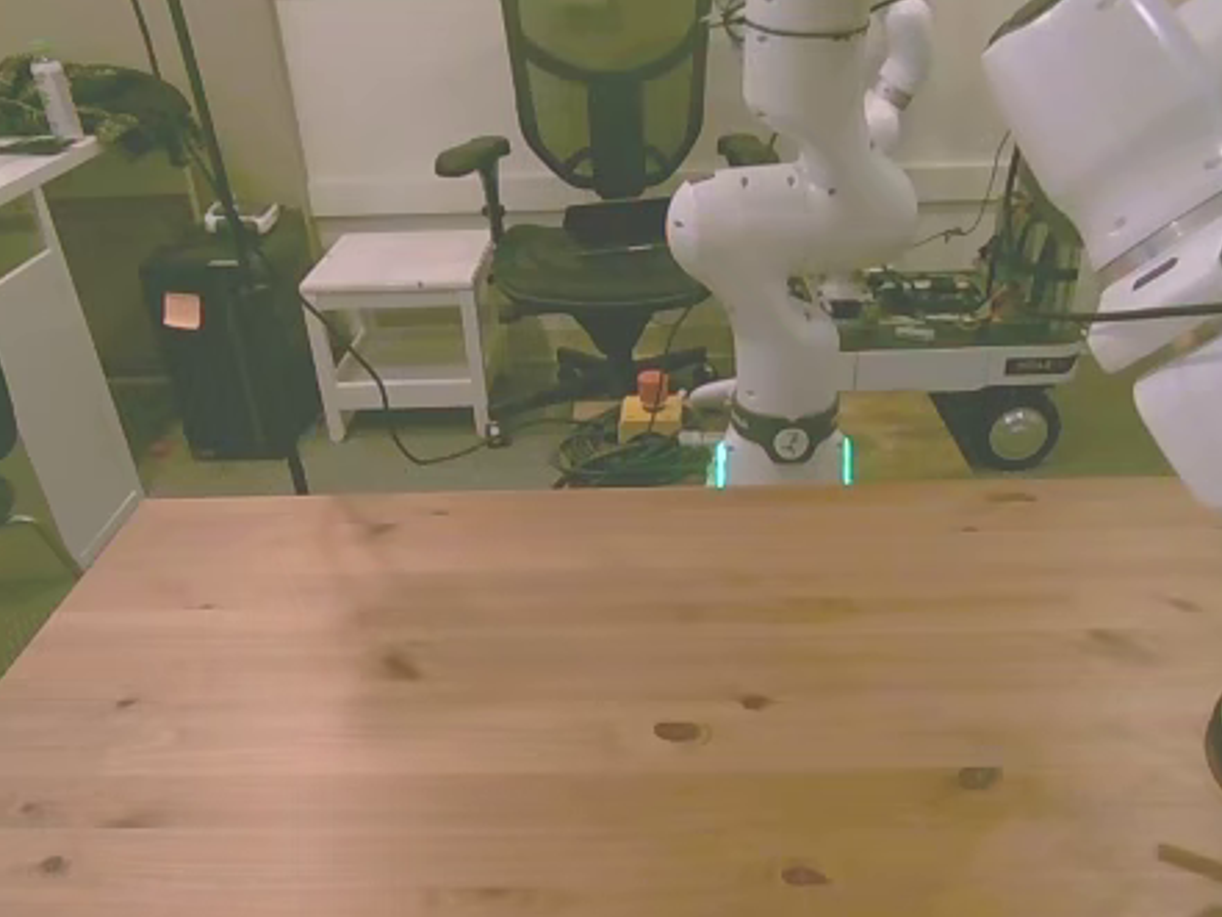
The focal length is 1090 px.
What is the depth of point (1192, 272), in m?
0.461
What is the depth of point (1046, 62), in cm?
50.4
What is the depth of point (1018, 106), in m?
0.524
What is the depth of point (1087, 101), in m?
0.497
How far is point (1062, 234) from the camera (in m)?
0.587
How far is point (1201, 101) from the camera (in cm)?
48.9
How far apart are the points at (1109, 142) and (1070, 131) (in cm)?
1.9
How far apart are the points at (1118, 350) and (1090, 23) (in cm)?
14.9
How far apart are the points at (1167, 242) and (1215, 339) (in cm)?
6.6
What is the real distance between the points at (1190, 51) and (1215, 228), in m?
0.083
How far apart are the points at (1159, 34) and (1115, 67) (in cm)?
2.4
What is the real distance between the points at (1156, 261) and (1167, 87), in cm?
7.5
